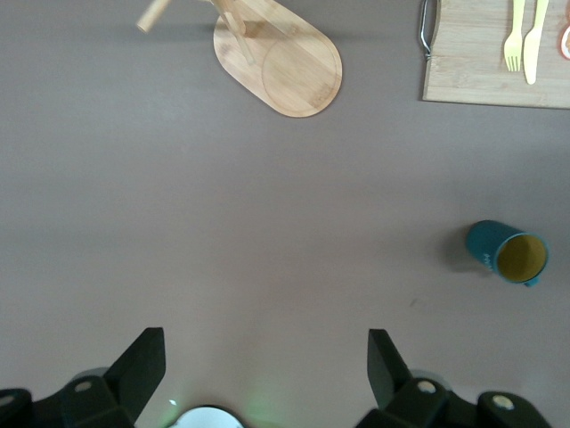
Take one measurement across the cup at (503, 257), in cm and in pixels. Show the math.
Actual size: about 8.1 cm
Endpoints: (498, 274), (514, 227)
Apparent size = sqrt((514 - 498)^2 + (274 - 227)^2) = 50 px
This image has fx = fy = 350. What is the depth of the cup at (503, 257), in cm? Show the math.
Distance from the camera = focal length * actual size / apparent size = 350 * 8.1 / 50 = 56.7 cm
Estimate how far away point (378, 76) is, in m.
0.56
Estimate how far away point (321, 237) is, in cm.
61.9
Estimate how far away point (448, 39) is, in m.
0.53
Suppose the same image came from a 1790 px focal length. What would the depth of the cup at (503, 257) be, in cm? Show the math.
Distance from the camera = focal length * actual size / apparent size = 1790 * 8.1 / 50 = 290.0 cm
